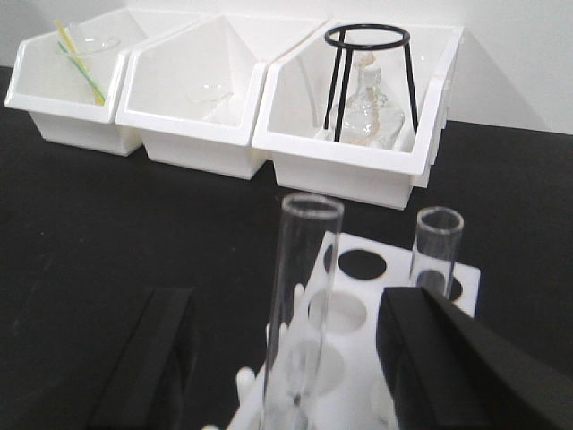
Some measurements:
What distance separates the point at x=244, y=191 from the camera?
17.6 inches

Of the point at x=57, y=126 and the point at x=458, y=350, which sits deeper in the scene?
the point at x=57, y=126

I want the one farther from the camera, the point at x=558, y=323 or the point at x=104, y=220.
the point at x=104, y=220

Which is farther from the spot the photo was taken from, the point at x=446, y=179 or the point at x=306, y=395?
the point at x=446, y=179

